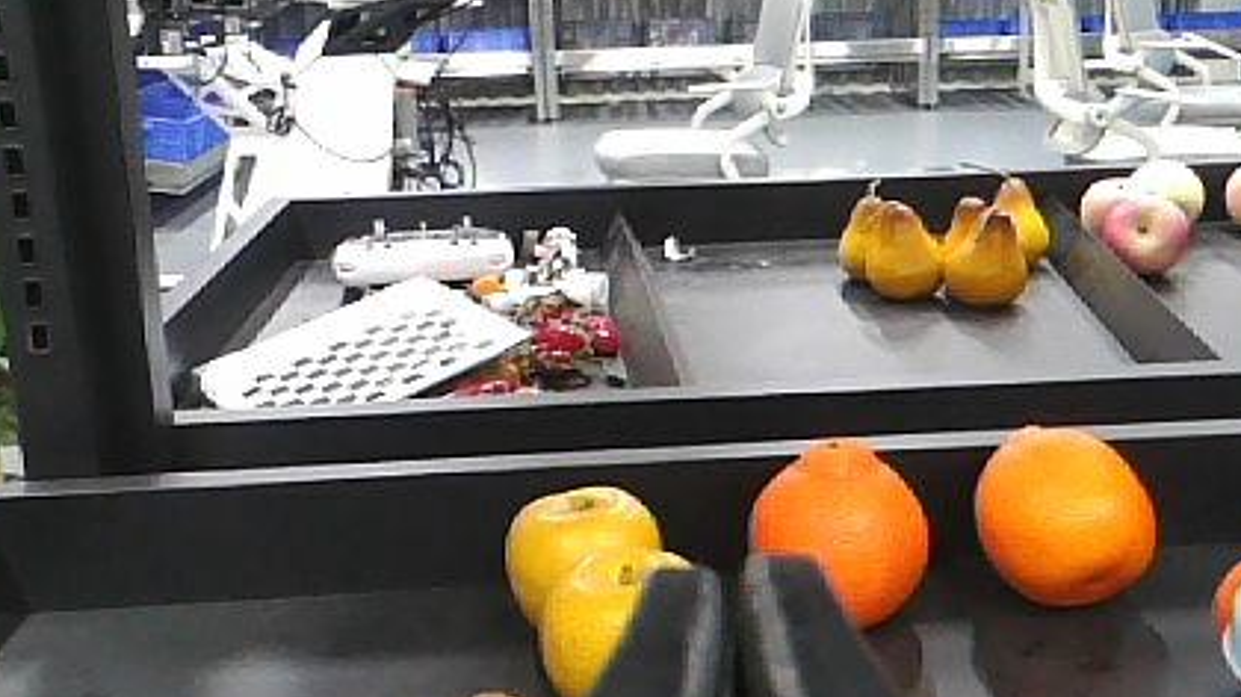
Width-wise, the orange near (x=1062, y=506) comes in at 8.9 centimeters.
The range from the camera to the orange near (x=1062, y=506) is 73.8 centimeters.
